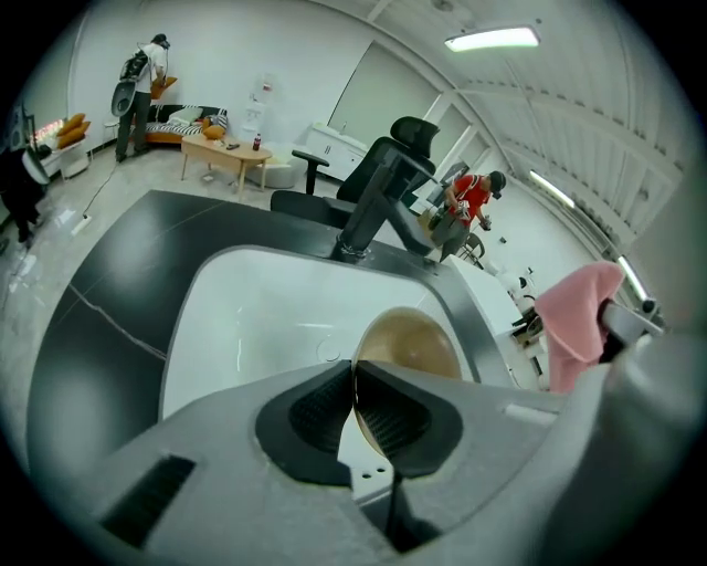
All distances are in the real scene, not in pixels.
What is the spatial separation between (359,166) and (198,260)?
1.104 metres

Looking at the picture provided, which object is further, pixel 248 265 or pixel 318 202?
pixel 318 202

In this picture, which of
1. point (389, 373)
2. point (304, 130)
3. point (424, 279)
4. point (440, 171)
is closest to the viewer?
point (389, 373)

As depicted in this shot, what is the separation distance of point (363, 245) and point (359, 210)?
63 mm

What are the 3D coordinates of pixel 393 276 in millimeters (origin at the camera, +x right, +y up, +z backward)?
(83, 3, -334)

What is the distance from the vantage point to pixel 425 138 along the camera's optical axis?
653 mm

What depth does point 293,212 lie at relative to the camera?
2.880 feet

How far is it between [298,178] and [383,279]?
2233 mm

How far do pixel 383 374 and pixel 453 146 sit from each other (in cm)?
458.3

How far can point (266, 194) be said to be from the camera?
1609 millimetres

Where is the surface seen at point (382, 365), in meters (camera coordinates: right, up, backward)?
(0.019, -0.055, -0.097)

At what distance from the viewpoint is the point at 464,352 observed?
285mm

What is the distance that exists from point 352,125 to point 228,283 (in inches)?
132.65

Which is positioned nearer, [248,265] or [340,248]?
[248,265]

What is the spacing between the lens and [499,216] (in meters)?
3.650

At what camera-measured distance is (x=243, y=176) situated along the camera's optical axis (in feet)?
3.819

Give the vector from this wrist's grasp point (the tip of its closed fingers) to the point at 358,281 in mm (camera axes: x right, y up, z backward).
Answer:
(2, 48, -195)

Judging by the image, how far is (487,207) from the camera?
3859 millimetres

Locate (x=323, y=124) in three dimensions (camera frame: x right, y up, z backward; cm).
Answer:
(-48.7, 250.5, -212.0)

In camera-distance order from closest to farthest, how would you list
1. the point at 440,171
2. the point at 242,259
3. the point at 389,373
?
the point at 389,373
the point at 242,259
the point at 440,171

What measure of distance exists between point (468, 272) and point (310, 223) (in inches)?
59.01

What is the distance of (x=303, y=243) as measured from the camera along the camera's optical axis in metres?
0.260

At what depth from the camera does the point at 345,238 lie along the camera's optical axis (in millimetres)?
289

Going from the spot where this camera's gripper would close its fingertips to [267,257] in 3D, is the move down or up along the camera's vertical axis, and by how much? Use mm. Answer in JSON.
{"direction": "up", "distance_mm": 84}

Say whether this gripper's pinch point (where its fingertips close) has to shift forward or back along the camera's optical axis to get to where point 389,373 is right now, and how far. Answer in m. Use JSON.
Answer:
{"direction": "back", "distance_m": 0.025}

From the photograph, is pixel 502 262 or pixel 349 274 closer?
pixel 349 274

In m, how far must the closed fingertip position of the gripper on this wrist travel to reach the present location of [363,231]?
0.206
